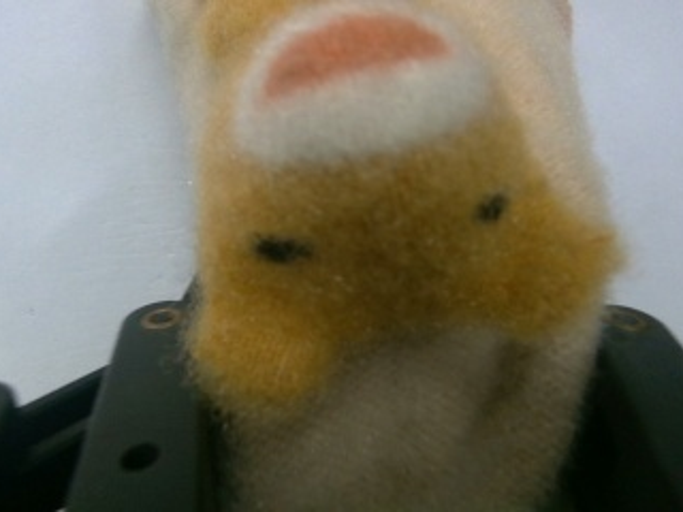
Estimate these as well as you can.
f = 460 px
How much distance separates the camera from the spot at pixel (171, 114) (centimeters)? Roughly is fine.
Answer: 12 centimeters
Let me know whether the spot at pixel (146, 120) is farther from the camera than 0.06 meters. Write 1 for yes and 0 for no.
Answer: 1
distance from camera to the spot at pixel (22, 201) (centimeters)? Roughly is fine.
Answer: 11 centimeters
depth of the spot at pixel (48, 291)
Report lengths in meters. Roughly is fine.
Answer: 0.11 meters
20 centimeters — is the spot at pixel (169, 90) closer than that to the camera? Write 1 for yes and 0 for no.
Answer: 1
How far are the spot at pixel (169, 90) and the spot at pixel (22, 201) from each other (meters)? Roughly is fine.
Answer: 0.05 meters
